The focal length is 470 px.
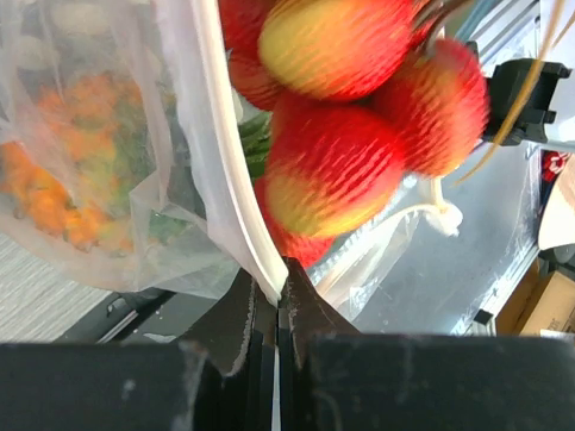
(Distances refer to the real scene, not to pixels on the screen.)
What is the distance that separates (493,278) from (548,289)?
1.849 feet

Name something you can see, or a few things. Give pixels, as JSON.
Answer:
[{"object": "pineapple", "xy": [74, 157]}, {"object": "zipper", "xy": [216, 127]}]

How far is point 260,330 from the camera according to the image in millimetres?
88

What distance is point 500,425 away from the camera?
0.101ft

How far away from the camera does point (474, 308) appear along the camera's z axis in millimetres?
870

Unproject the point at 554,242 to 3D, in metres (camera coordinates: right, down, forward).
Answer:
(0.559, 0.056, 0.979)

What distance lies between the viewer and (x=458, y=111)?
12.3 cm

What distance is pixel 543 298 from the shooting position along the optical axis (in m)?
1.321

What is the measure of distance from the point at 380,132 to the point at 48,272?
28.5cm

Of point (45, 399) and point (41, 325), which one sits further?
point (41, 325)

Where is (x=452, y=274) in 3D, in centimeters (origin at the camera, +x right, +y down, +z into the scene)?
(27.1, 9.6, 76.9)

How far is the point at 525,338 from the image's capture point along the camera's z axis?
3.5 cm

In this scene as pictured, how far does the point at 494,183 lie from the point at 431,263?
20.3 cm

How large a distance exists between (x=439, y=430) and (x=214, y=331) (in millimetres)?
60

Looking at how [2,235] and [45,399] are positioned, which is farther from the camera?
[2,235]

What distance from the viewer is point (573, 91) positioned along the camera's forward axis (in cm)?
45.4

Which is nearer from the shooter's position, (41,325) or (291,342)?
(291,342)

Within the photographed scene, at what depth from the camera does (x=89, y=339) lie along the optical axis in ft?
1.222
